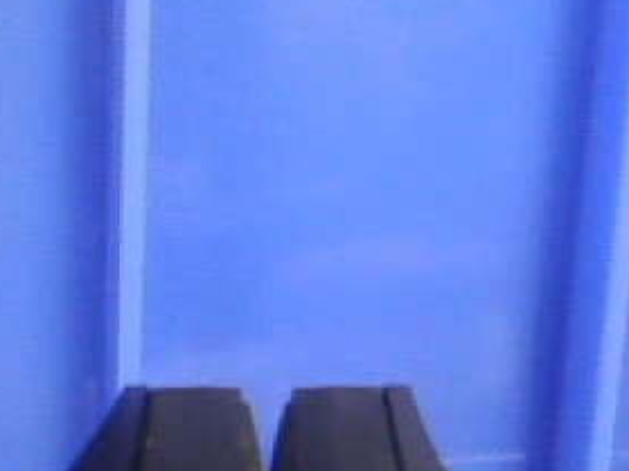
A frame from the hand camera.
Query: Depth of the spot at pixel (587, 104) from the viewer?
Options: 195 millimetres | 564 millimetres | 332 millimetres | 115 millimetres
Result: 195 millimetres
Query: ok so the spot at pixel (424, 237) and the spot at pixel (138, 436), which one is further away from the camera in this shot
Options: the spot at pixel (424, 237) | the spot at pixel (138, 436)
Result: the spot at pixel (424, 237)
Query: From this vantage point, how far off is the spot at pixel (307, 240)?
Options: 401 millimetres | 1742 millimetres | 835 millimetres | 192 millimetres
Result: 192 millimetres
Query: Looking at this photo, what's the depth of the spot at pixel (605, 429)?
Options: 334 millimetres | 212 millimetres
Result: 212 millimetres
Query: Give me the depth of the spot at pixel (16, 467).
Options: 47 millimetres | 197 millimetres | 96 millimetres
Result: 197 millimetres
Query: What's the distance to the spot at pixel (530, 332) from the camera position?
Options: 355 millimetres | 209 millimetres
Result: 209 millimetres
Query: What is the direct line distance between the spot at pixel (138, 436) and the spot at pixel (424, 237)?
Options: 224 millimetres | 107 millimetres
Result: 107 millimetres
